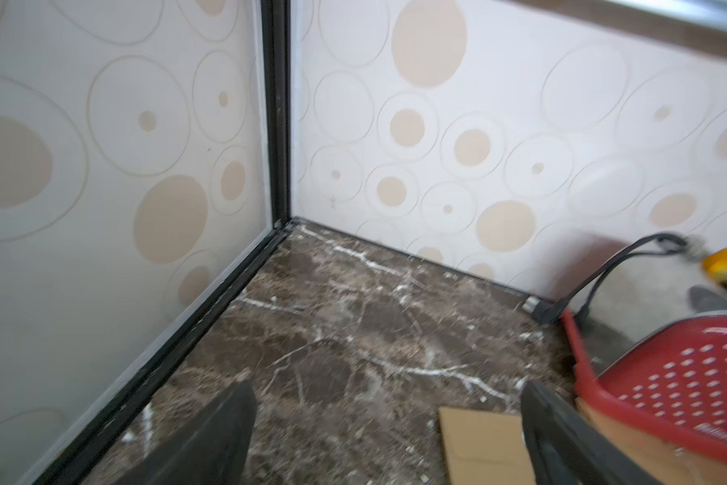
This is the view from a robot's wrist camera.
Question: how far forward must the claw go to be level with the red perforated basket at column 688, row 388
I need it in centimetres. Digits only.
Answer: 14.1

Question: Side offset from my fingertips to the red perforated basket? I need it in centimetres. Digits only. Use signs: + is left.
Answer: -34.4

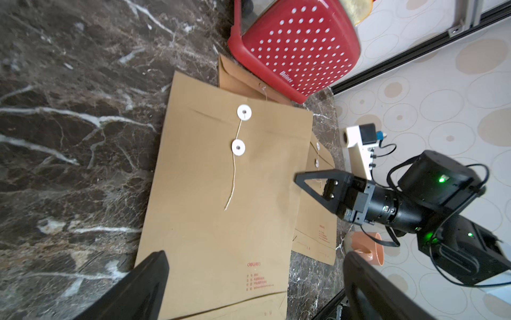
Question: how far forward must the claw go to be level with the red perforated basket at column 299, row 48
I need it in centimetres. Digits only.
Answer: 33.6

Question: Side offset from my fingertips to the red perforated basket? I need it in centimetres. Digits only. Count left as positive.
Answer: -8.8

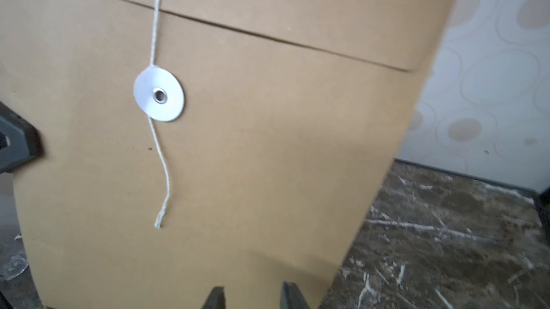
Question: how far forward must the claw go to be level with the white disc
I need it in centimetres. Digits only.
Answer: 4.9

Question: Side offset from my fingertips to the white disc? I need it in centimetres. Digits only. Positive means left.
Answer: 4.9

